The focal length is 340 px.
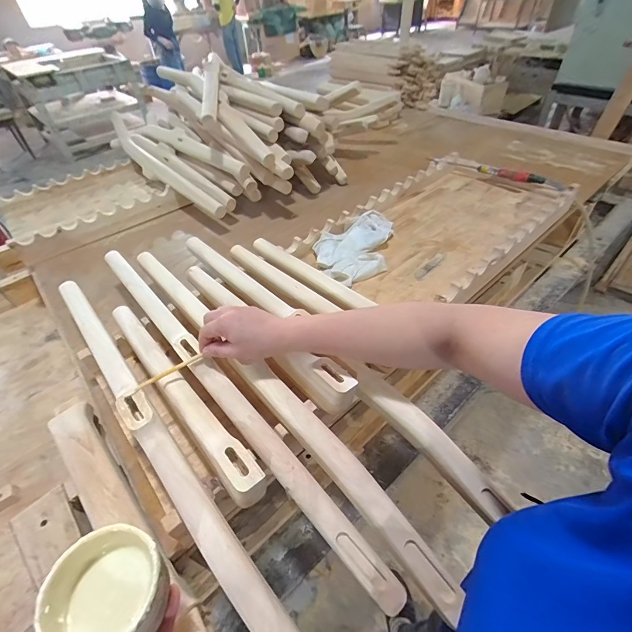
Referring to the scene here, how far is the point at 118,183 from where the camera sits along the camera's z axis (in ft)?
3.70

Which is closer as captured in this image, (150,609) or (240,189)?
(150,609)

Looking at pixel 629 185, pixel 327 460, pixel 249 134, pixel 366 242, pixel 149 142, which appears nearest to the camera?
pixel 327 460

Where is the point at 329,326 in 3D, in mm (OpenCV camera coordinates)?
(16, 13, 405)

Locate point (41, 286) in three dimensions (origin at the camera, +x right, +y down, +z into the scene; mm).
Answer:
(-660, -72, 826)

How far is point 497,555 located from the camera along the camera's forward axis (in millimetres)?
261

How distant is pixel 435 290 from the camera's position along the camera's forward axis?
0.68 m

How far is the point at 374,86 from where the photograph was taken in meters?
1.40

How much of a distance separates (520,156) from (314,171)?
2.162ft

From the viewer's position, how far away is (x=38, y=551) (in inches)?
19.60

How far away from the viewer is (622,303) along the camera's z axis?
1.84 meters

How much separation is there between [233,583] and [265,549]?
0.27m

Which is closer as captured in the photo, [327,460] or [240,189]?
[327,460]

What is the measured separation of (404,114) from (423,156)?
378 millimetres

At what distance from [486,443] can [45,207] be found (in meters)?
1.73

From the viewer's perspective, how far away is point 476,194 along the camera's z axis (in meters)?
0.92

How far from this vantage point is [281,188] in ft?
2.90

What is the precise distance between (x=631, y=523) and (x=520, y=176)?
914 mm

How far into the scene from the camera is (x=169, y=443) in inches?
16.11

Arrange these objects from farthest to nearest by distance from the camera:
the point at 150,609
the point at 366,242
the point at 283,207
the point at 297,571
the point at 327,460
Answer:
the point at 283,207, the point at 366,242, the point at 297,571, the point at 327,460, the point at 150,609

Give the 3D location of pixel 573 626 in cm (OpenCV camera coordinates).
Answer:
(13.7, 16.6, 18.4)

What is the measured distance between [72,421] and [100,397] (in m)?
0.06

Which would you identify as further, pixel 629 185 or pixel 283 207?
pixel 629 185
